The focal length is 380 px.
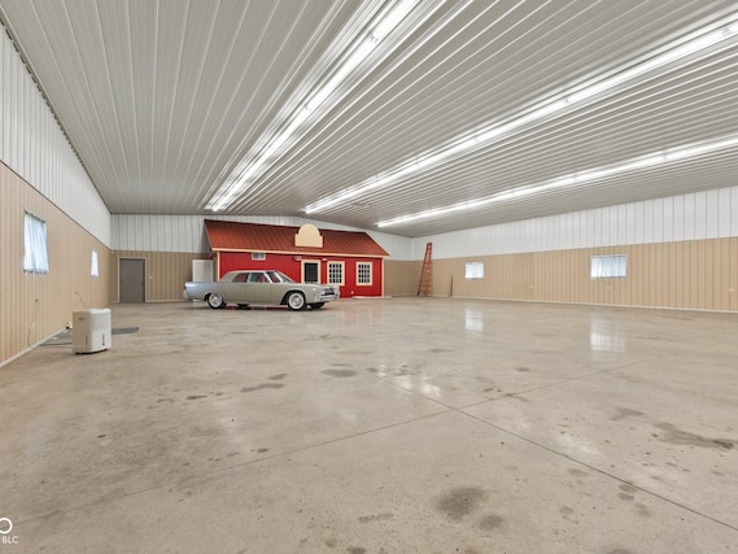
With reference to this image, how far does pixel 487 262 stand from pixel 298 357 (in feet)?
57.8

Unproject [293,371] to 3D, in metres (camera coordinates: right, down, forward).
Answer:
(-0.90, 1.13, 4.50)

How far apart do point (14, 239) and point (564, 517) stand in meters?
6.89

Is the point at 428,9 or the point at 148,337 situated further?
the point at 148,337

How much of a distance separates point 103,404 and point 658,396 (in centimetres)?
509

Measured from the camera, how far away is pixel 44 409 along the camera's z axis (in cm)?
323

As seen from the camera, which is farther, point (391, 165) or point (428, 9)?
point (391, 165)

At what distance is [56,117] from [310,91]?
5376 millimetres

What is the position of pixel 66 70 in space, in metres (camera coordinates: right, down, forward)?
(-4.82, -3.29, 6.06)

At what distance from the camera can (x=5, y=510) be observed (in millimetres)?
1825

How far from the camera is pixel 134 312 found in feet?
41.6

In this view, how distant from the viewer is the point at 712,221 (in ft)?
42.0

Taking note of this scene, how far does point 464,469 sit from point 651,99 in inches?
312

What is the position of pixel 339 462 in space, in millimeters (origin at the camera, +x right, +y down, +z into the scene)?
(-180, 1117, 2268)

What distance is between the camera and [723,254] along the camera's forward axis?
12.6 meters

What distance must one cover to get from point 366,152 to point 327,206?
7551 mm

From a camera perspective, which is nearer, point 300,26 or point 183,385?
point 183,385

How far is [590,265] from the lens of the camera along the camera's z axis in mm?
16307

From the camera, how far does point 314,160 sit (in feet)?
35.3

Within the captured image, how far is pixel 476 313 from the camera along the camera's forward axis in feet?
40.4

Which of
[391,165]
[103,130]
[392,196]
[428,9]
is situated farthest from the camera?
[392,196]

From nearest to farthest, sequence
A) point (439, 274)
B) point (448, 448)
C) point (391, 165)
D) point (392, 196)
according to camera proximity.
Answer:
1. point (448, 448)
2. point (391, 165)
3. point (392, 196)
4. point (439, 274)

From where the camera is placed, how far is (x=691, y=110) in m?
7.26
